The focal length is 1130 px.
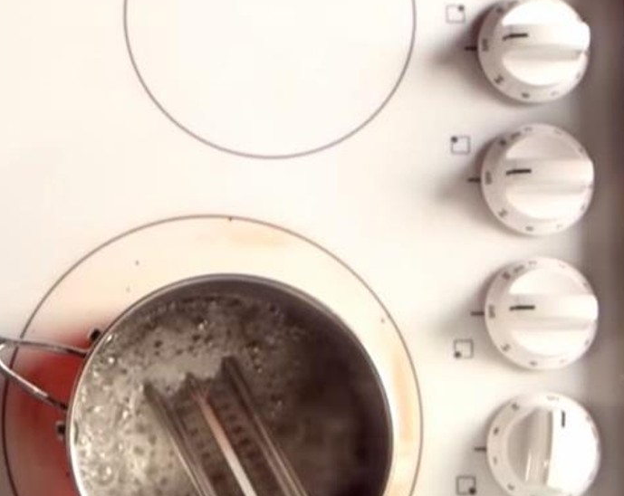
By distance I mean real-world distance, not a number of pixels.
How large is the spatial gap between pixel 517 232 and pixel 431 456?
118mm

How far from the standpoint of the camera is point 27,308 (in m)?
0.55

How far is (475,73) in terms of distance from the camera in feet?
1.90

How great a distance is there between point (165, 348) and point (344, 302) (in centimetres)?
9

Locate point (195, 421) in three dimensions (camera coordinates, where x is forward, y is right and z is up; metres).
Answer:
(0.50, -0.05, -0.08)

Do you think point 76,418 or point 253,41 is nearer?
point 76,418

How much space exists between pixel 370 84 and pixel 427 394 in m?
0.16

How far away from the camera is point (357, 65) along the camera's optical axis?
576mm

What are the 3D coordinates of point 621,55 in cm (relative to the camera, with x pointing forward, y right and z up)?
(59, 16, 10)

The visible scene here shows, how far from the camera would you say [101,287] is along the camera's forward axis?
0.55m

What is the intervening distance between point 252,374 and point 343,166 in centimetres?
12

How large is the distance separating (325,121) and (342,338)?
0.40ft

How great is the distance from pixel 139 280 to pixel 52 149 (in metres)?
0.08

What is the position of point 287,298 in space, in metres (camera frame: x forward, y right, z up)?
(0.50, -0.01, -0.02)

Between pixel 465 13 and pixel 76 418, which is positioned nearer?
pixel 76 418

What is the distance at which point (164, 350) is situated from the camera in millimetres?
524

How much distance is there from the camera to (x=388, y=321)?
0.56 metres

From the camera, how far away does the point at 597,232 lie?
577 millimetres

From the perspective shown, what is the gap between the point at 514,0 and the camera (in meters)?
0.57

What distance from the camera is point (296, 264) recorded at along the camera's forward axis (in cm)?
56
